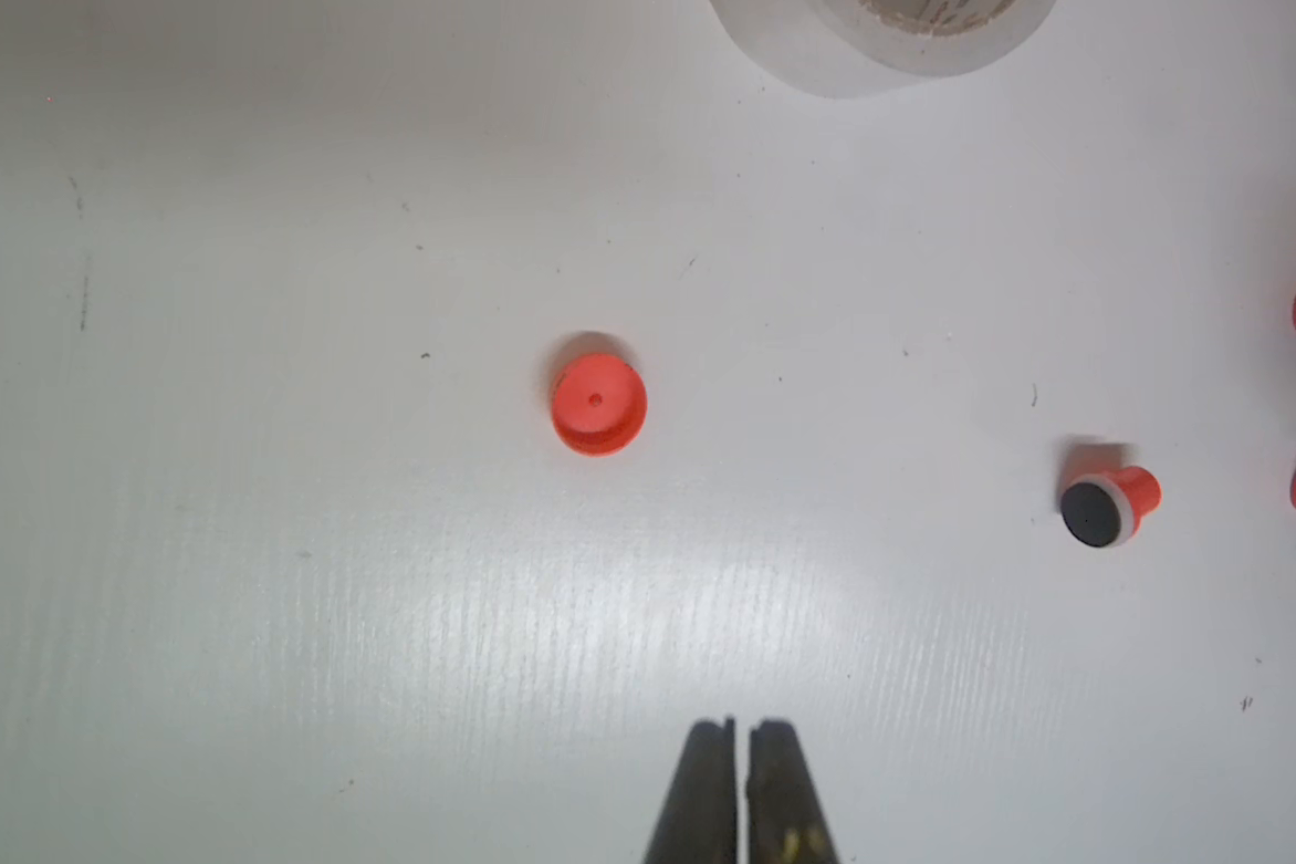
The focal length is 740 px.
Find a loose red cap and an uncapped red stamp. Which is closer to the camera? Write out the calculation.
Loose red cap: at (597, 403), depth ≈ 20.6 cm
Uncapped red stamp: at (1109, 506), depth ≈ 26.8 cm
Compare the depths: 20.6 < 26.8
Closer: loose red cap
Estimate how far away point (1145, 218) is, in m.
0.281
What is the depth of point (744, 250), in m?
0.220
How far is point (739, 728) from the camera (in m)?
0.245
